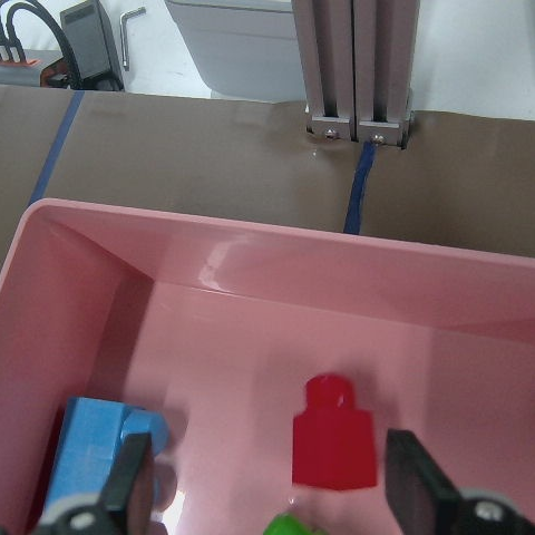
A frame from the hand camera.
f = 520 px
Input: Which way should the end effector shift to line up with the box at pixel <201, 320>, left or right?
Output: left
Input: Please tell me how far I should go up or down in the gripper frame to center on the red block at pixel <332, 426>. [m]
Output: down by 0.043 metres
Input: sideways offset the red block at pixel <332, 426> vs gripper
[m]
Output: right by 0.044 metres
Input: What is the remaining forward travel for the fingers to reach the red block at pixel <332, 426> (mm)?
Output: 120 millimetres
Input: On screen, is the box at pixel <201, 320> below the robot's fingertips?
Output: no
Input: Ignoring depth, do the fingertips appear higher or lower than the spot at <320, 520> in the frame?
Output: higher
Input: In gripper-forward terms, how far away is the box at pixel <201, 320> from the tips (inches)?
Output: 7.2 inches
